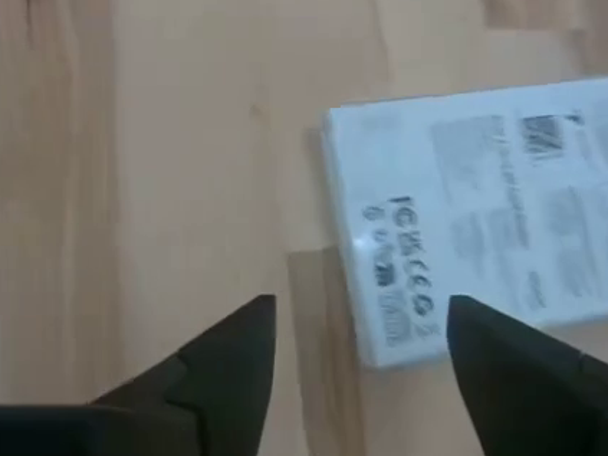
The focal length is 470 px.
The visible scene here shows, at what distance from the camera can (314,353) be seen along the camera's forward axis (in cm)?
15.6

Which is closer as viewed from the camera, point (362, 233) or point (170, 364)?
point (170, 364)

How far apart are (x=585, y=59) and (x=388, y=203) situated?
112 millimetres

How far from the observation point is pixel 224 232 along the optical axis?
0.158 meters

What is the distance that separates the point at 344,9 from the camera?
0.576 ft

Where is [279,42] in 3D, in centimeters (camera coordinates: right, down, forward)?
(-0.9, -6.7, 17.0)

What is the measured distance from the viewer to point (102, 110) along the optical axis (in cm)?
15.9

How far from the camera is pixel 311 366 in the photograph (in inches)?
6.12

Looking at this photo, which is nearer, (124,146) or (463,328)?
(463,328)

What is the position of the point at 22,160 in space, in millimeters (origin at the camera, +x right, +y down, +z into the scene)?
(-91, -22, 153)

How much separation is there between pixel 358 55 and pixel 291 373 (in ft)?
0.383

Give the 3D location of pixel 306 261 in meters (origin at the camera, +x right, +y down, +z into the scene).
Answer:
(0.001, 0.011, 0.160)

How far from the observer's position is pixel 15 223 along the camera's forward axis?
15.0 centimetres

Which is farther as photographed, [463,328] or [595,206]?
[595,206]

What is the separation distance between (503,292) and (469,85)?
0.080m

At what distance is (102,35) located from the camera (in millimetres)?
162

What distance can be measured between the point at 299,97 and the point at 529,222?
0.303ft

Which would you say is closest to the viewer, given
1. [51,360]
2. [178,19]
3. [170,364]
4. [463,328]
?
[170,364]

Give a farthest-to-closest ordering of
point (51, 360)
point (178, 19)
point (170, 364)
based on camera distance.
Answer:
1. point (178, 19)
2. point (51, 360)
3. point (170, 364)

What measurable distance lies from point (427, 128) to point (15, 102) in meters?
0.137

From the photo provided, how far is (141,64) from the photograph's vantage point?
6.41 inches

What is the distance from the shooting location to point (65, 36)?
16.1cm

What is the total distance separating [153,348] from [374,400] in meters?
0.075
